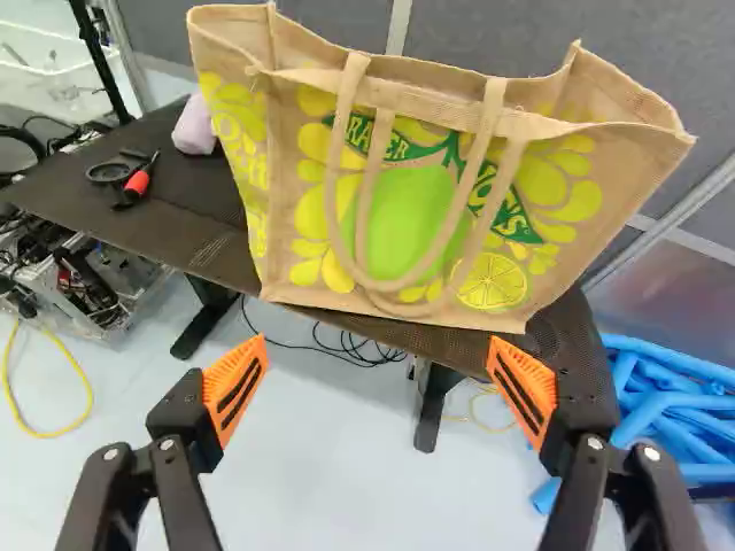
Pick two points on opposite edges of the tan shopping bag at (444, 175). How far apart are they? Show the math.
True span ≈ 48.4 cm
Opposite edges: (224, 150), (646, 199)
Span in pixels = √((646 - 224)² + (199 - 150)²) = 425 px
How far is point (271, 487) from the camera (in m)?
0.798
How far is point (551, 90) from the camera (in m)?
0.305
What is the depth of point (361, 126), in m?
0.322
